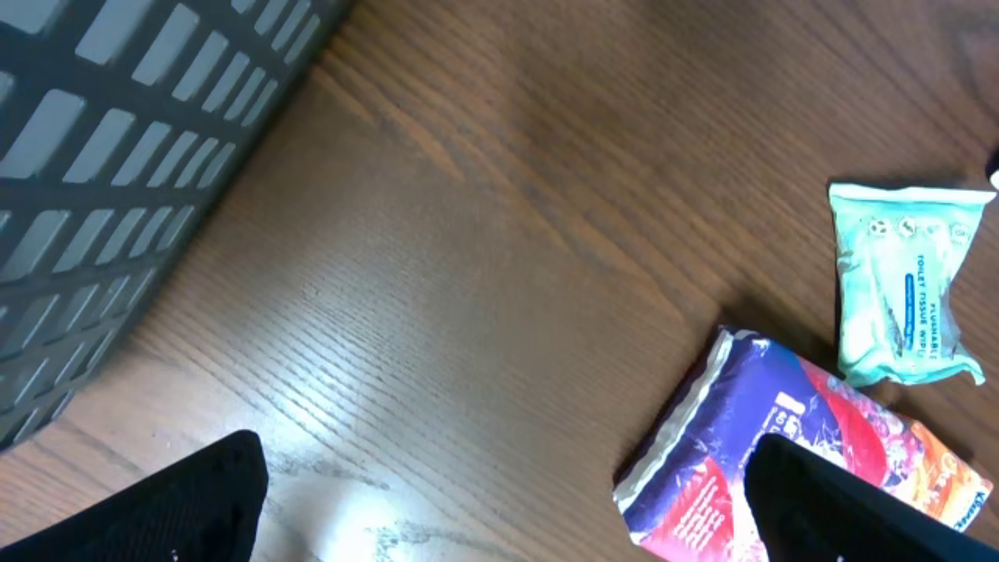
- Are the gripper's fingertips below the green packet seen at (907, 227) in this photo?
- Yes
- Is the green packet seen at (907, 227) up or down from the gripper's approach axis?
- Down
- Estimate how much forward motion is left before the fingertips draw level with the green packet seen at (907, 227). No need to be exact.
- 22 centimeters
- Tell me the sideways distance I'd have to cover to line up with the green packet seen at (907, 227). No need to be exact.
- Right 24 centimeters
